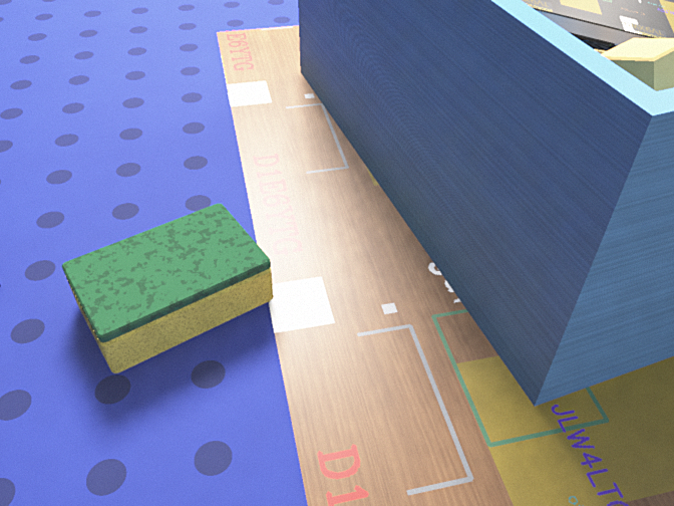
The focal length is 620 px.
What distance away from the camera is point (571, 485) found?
0.29 metres

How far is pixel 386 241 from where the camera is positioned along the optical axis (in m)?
0.41

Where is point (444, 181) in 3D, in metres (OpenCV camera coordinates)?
(0.061, -0.041, 0.353)

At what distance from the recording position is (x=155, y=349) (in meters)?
0.34

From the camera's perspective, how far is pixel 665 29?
36.2 cm

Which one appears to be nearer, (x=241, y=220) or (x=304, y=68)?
(x=241, y=220)

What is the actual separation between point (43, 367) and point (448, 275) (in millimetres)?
234

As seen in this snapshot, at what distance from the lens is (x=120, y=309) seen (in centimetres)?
32.1

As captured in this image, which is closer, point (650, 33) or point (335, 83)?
point (650, 33)

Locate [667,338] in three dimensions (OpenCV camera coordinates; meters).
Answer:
(0.173, 0.045, 0.324)

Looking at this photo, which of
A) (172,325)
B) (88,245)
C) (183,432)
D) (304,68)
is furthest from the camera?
(304,68)

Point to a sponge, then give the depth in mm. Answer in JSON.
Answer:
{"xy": [169, 284], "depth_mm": 334}

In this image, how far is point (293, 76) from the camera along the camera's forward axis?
569mm

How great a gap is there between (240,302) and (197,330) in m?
0.03

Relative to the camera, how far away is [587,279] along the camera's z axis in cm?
25.5

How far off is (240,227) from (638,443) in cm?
24.0

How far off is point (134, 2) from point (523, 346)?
0.59 metres

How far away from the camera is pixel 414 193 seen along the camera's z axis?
39.6 centimetres
